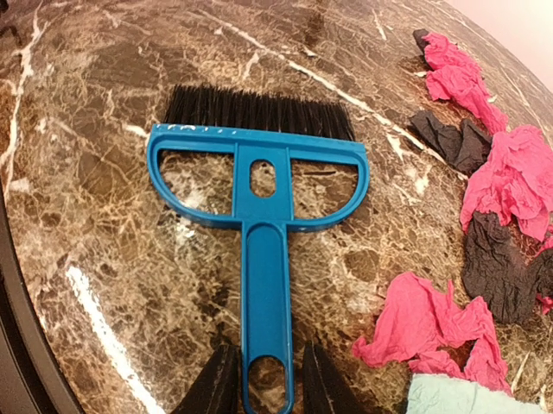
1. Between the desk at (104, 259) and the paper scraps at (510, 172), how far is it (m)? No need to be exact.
0.24 metres or so.
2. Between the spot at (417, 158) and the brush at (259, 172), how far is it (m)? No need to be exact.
0.10 metres or so.
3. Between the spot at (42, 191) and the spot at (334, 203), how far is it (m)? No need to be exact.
0.14 metres or so.
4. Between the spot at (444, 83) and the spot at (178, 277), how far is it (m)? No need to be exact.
0.23 metres or so.
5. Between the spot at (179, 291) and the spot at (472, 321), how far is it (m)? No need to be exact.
0.13 metres or so.
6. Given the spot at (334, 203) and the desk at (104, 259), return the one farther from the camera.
The more distant is the spot at (334, 203).
